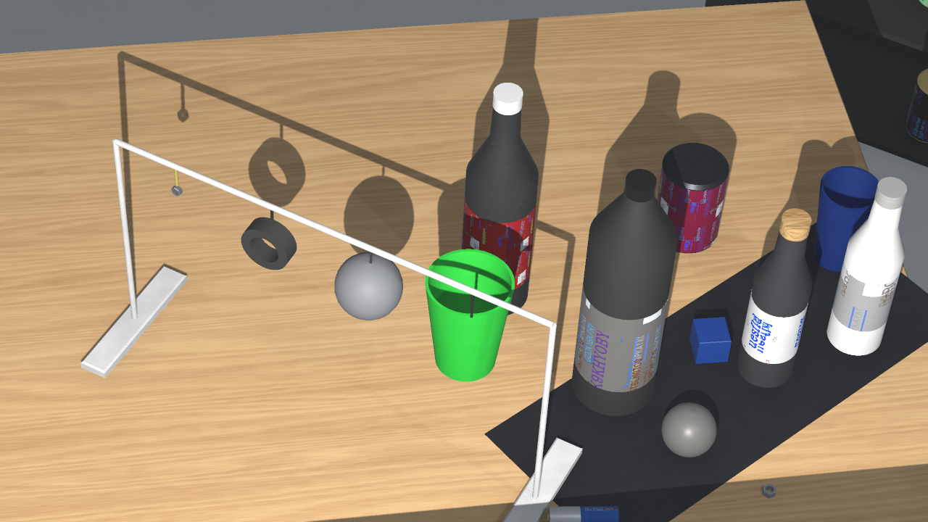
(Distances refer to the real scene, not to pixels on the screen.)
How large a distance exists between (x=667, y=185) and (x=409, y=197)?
30.4 centimetres

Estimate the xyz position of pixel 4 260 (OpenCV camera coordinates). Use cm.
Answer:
(-50.9, 0.0, 246.2)

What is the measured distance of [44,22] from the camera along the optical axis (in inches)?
150.36

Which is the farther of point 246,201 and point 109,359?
point 246,201

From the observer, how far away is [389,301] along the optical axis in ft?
7.01

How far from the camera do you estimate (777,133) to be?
264.7 cm

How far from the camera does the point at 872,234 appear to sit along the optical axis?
2.30m

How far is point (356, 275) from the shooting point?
6.978ft

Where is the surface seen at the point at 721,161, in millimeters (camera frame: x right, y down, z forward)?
(284, -110, 2455)

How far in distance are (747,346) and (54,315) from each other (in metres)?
0.75

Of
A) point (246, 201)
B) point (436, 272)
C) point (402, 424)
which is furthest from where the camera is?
point (246, 201)

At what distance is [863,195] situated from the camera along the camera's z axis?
8.101ft

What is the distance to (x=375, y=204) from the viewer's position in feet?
8.34

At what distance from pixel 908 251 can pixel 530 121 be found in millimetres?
1098

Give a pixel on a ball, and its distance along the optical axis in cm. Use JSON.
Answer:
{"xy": [368, 286], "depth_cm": 212.4}

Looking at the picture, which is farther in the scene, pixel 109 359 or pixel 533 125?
pixel 533 125

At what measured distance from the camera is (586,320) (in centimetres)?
226.8

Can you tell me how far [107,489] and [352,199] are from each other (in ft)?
1.57
